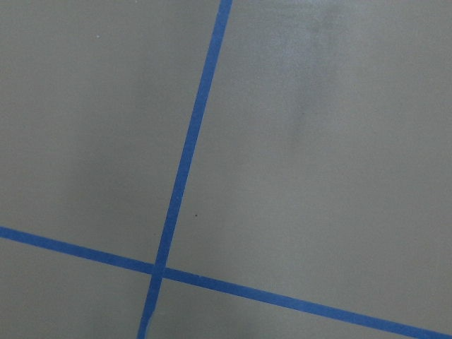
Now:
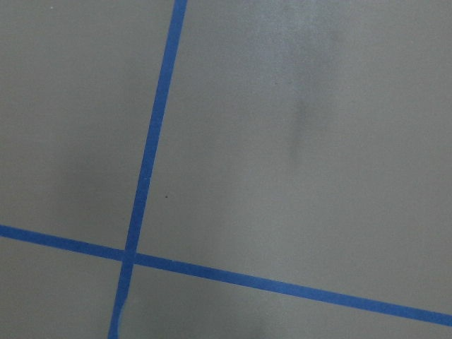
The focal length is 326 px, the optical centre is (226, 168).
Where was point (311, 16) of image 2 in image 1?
[337, 53]
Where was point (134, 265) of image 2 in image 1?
[163, 278]
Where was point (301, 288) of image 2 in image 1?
[320, 307]
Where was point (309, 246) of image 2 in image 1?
[329, 267]
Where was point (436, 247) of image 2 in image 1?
[448, 272]
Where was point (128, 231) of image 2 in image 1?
[159, 246]
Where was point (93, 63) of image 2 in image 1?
[134, 88]
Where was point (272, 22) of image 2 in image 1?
[301, 58]
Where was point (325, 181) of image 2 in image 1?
[346, 206]
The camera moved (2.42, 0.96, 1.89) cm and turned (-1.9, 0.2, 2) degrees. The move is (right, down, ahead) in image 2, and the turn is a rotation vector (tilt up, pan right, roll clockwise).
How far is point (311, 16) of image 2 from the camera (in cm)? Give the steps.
In image 1: (337, 53)
Lens distortion: small
With the camera's turn undone = (337, 53) rotated by (1.9, -0.2, -2) degrees = (333, 37)
Shift in x = 333 - 311 = 22 px
Pixels from centre = 333 - 226 = 107 px
Depth = (focal length * move right - pixels from centre * move ahead) / shift = (326 * 2.42 - 107 * 1.89) / 22 = (788.92 - 202.23) / 22 = 586.69 / 22 = 26.7 cm
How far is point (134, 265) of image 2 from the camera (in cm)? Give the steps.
In image 1: (163, 278)
Lens distortion: small
With the camera's turn undone = (163, 278) rotated by (1.9, -0.2, -2) degrees = (166, 268)
Shift in x = 166 - 134 = 32 px
Pixels from centre = 166 - 226 = -60 px
Depth = (focal length * move right - pixels from centre * move ahead) / shift = (326 * 2.42 - (-60) * 1.89) / 32 = (788.92 - (-113.4)) / 32 = 902.32 / 32 = 28.2 cm
